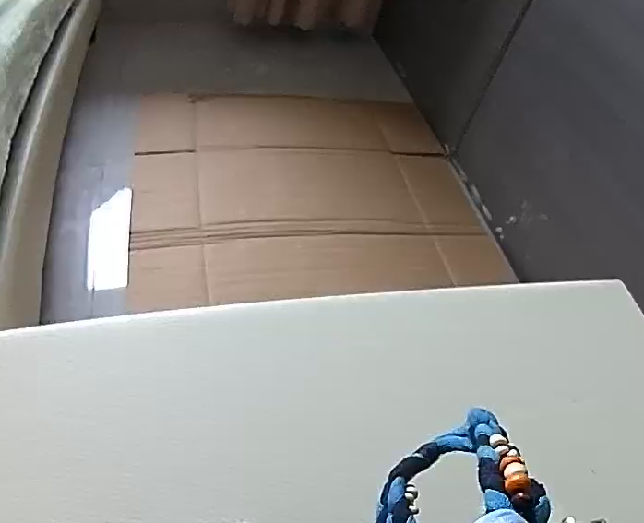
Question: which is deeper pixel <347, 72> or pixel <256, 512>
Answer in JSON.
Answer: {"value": "pixel <347, 72>"}

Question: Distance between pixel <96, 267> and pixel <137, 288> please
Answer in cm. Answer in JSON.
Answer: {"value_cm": 8.7}

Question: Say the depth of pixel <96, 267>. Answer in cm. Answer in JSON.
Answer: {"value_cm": 87.2}

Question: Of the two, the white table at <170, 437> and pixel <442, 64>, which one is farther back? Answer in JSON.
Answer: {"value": "pixel <442, 64>"}

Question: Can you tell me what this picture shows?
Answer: It looks down over a pale tabletop with a blue, beaded fabric loop at its near edge, toward a floor partly covered by flattened cardboard beside a dark grey wall.

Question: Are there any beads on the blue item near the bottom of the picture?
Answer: Yes, the blue item has beads on it.

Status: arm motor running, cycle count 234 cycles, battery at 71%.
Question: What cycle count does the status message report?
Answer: The status message reports a count of 234 cycles.

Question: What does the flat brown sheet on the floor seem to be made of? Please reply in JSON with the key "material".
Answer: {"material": "cardboard"}

